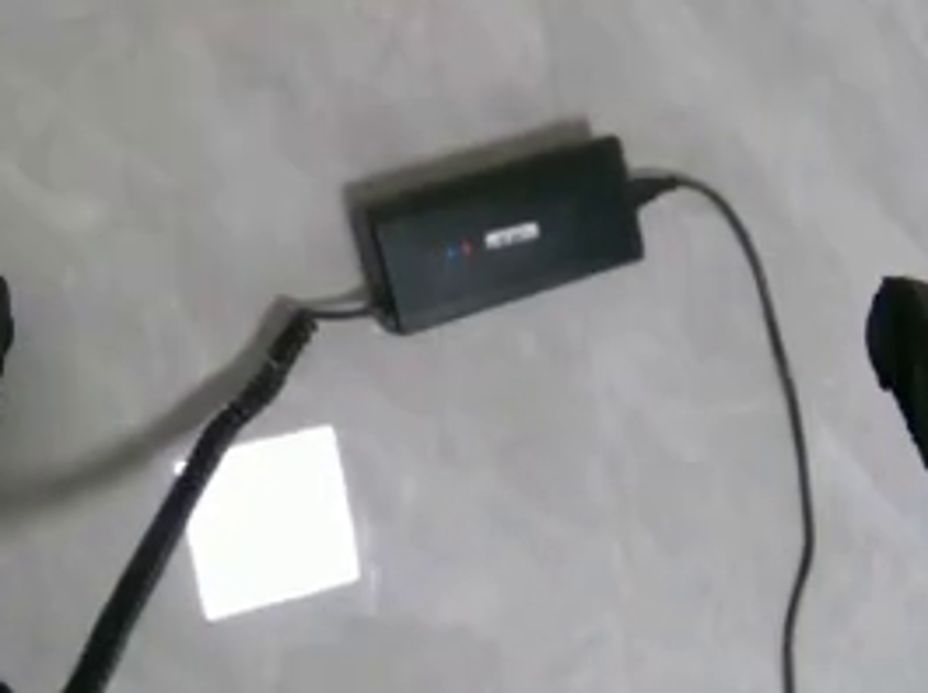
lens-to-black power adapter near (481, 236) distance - 83.3 centimeters.
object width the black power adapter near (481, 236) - 9.8 centimeters.
